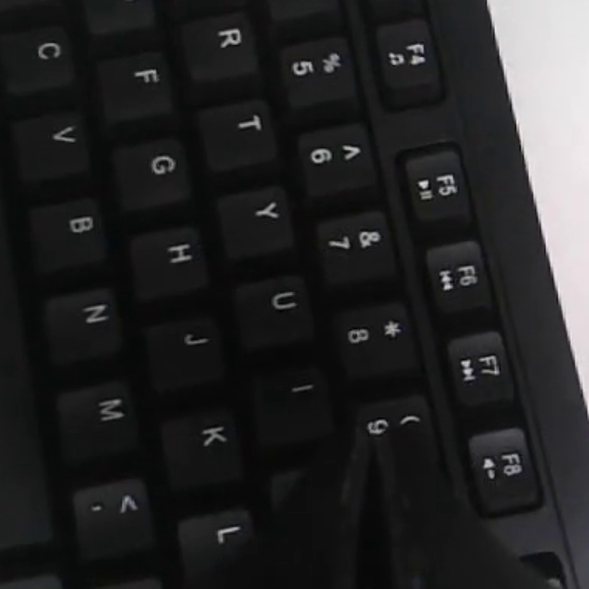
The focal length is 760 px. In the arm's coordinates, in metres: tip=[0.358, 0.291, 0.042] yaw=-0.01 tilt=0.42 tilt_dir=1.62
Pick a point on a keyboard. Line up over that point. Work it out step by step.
Keyboard: at (201, 223)
Going straight down, the gripper lands at: (369, 496)
Offset right in the picture ≈ -0.036 m
Offset up in the picture ≈ 0.053 m
Picture right, in the arm's axes = (cos(yaw), sin(yaw)) = (cos(-0.01), sin(-0.01)) = (1.000, -0.010)
Picture up, in the arm's axes = (-sin(yaw), cos(yaw)) = (0.010, 1.000)
Move = offset right × picture right + offset up × picture up = -0.036 × (1.000, -0.010) + 0.053 × (0.010, 1.000) = (-0.035, 0.053) m
New position = tip + move = (0.358, 0.291) + (-0.035, 0.053) = (0.323, 0.344) m
Length of the move = √((-0.035)² + 0.053²) = 0.064 m
Lined up to begin with (within 0.02 m)? 0.064 ≥ 0.02, so no
